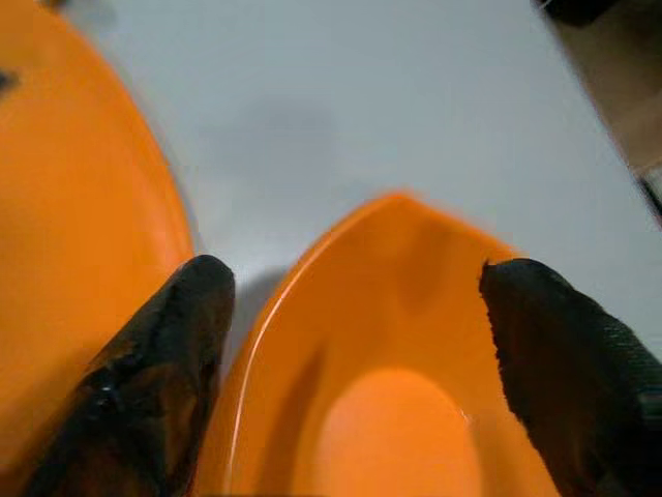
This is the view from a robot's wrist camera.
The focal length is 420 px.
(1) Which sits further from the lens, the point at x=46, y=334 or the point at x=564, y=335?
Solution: The point at x=46, y=334
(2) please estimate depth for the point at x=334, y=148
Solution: 21.8 centimetres
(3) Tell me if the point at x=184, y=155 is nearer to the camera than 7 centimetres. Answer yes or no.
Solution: No
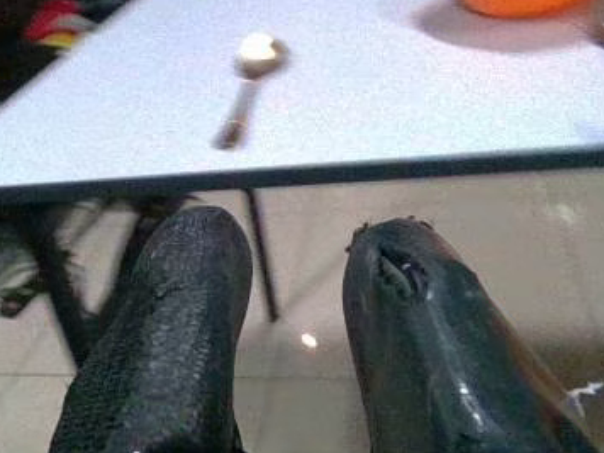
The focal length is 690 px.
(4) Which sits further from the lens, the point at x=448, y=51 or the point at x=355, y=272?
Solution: The point at x=448, y=51
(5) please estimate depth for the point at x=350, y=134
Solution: 45.5 centimetres
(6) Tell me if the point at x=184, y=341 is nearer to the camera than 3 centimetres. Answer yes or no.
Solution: No
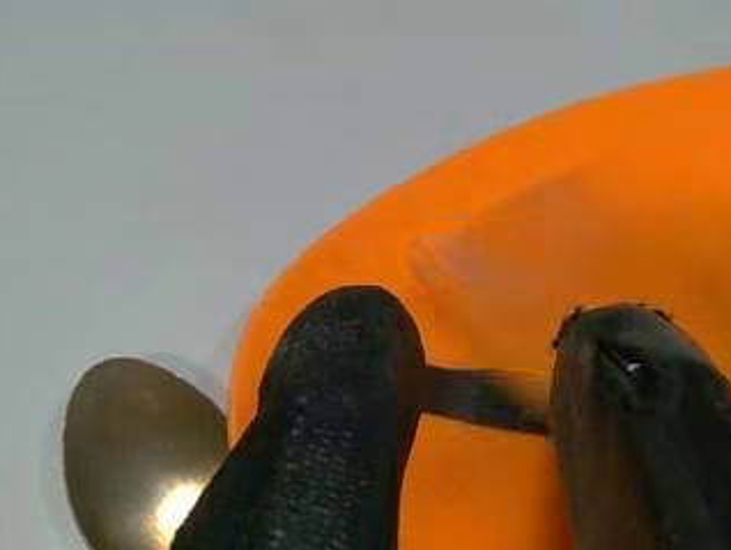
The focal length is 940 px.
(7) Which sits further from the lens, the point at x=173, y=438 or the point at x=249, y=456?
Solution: The point at x=173, y=438
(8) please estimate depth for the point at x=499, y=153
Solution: 22.4 centimetres
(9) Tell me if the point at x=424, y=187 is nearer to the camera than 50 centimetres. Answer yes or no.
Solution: Yes
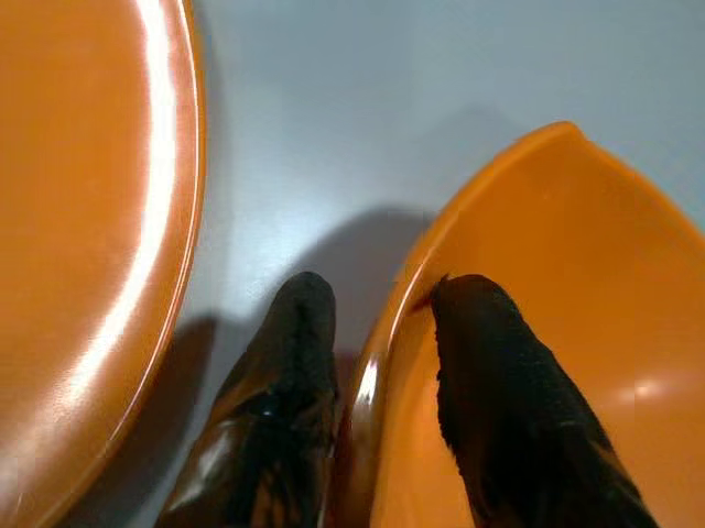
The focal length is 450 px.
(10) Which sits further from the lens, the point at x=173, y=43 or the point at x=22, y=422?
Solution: The point at x=173, y=43
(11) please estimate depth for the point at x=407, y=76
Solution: 15.2 centimetres
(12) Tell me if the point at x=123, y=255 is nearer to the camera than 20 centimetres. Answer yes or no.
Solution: Yes
